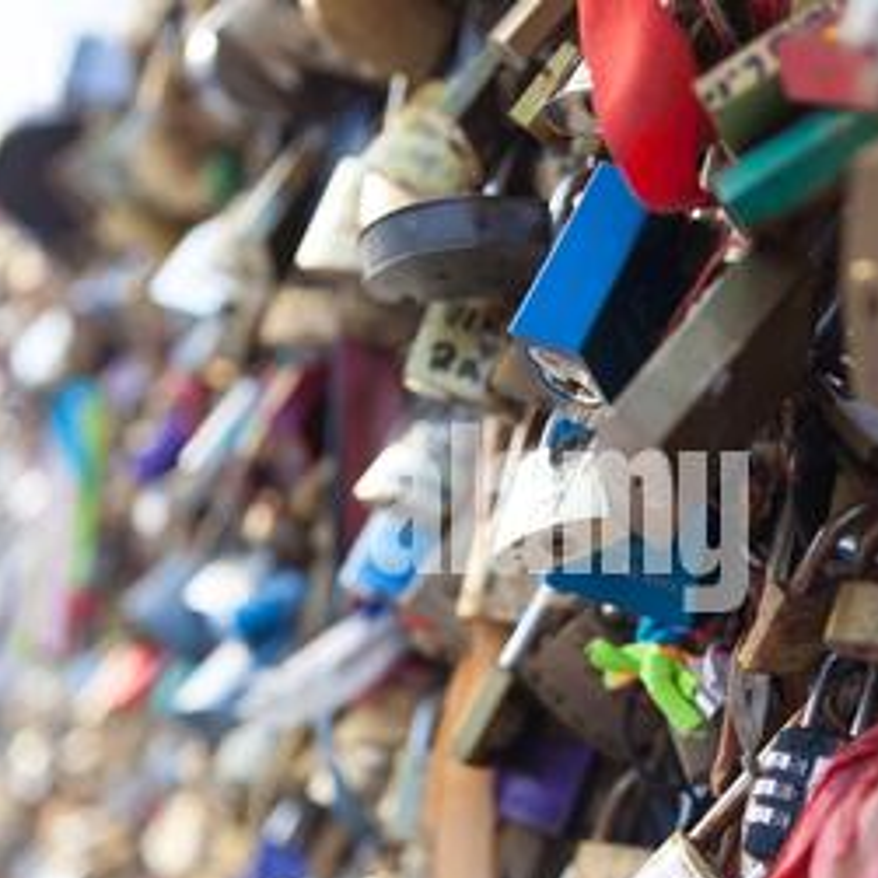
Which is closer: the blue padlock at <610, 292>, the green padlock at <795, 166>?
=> The green padlock is closer.
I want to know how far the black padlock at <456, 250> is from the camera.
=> Approximately 78.7 centimeters.
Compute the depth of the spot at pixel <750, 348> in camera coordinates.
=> I'd estimate 67.9 centimeters.
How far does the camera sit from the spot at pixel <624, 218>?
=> Maybe 73.3 centimeters.
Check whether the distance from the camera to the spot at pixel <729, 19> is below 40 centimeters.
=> nope
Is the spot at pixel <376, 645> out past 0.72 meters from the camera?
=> yep
